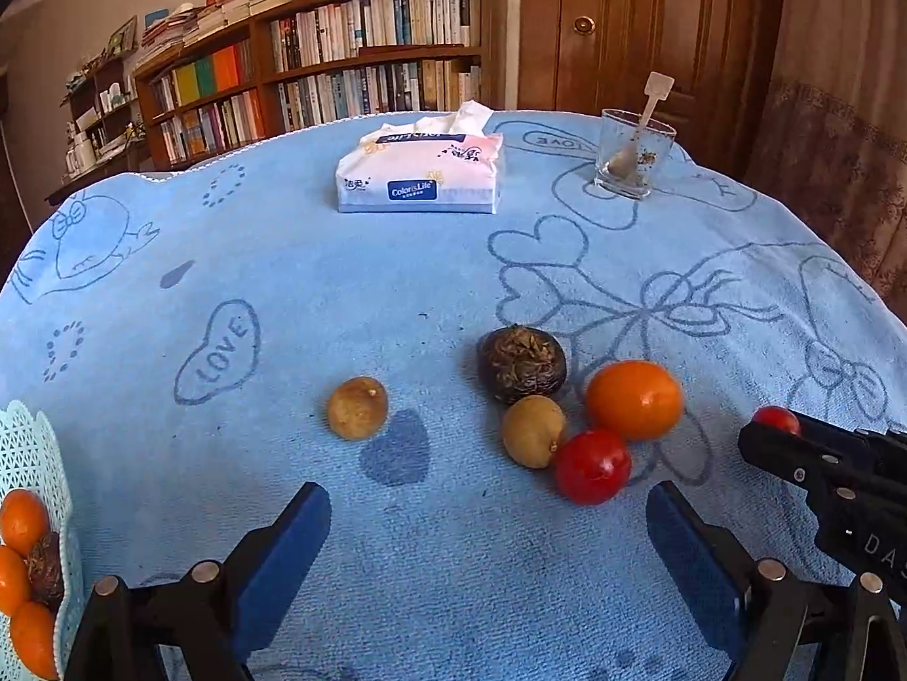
If a level laser beam moves downward across the image from its top, which of the tissue pack or the dark rough fruit at 521,363 does it cross first? the tissue pack
If the dark rough fruit at 521,363 is ranked as less distant from the camera than the tissue pack, is that ranking correct or wrong? correct
Is the yellow-brown fruit at 533,431 less likely than the tissue pack to fit entirely within the robot hand? no
If the photo were cut along a vertical line running between the yellow-brown fruit at 533,431 and the lone brown fruit at 357,408, which piece would hold the lone brown fruit at 357,408, the right or left one? left
Which side of the yellow-brown fruit at 533,431 is the lone brown fruit at 357,408 on, right or left? left
